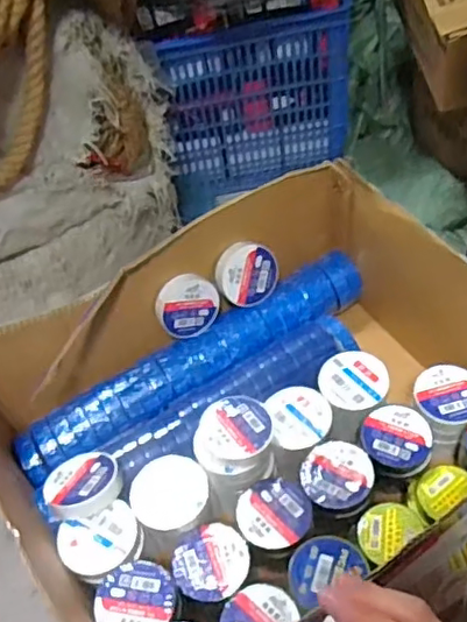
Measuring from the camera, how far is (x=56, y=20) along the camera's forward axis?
2.768 feet

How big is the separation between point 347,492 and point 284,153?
1060mm

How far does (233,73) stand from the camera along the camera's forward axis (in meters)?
1.40

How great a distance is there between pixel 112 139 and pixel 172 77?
1.500 feet

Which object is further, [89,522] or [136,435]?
[136,435]

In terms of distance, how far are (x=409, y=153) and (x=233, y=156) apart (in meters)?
0.39

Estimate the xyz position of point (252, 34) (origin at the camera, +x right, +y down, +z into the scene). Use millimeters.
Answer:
(37, -530, 1339)

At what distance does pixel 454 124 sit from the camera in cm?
135.8

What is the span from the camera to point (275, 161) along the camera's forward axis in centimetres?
153.1

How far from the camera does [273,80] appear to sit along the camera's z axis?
1.41 metres

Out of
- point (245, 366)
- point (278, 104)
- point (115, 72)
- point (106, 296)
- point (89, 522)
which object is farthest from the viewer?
point (278, 104)

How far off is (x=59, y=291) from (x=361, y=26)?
1.04 metres

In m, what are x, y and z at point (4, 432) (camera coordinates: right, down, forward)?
(-0.219, 0.117, 0.650)

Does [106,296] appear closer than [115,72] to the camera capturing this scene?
Yes

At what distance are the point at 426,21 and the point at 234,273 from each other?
28.06 inches

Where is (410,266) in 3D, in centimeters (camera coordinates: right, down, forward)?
(17.8, -4.5, 67.4)

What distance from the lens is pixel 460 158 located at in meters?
1.39

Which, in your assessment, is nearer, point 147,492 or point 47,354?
point 147,492

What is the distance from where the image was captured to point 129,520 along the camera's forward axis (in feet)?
1.92

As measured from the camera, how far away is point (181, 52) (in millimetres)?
1349

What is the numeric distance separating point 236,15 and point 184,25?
10.0cm

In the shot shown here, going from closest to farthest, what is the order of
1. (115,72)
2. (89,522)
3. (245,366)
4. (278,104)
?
(89,522), (245,366), (115,72), (278,104)

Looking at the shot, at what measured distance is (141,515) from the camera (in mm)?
588
